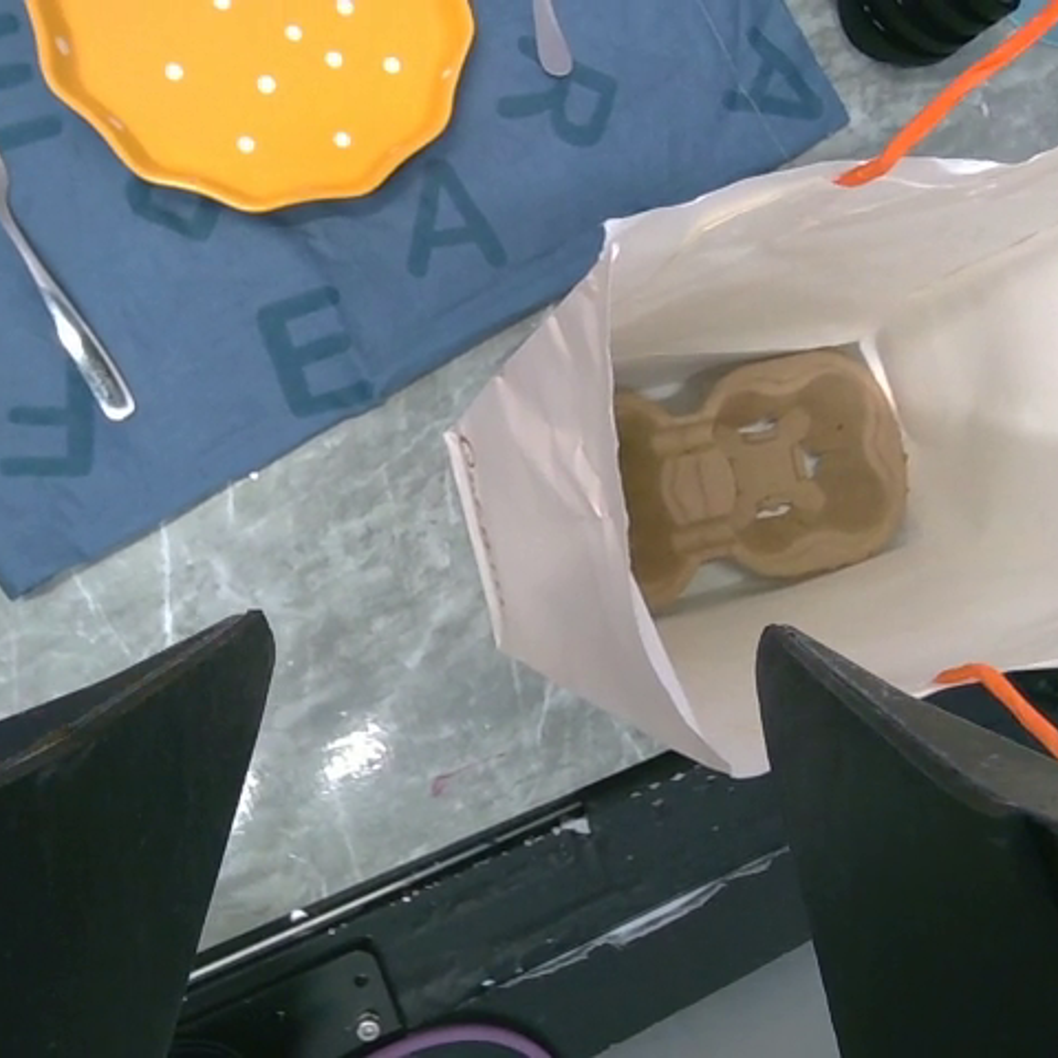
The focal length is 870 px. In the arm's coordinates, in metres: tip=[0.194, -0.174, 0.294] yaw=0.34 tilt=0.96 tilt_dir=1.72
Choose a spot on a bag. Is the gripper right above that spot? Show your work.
Bag: pixel (1045, 309)
Where the gripper would land: (387, 597)
Error right in the image ≈ 0.222 m
Error up in the image ≈ 0.111 m
Image right, in the arm's axes = (cos(yaw), sin(yaw)) = (cos(0.34), sin(0.34)) = (0.943, 0.333)
Image up, in the arm's axes = (-sin(yaw), cos(yaw)) = (-0.333, 0.943)
Move = error right · image right + error up · image up = 0.222 · (0.943, 0.333) + 0.111 · (-0.333, 0.943) = (0.172, 0.179) m
New position = tip + move = (0.194, -0.174) + (0.172, 0.179) = (0.366, 0.005) m
Length of the move = √(0.172² + 0.179²) = 0.248 m
Lined up (within 0.02 m)? 0.248 ≥ 0.02, so no
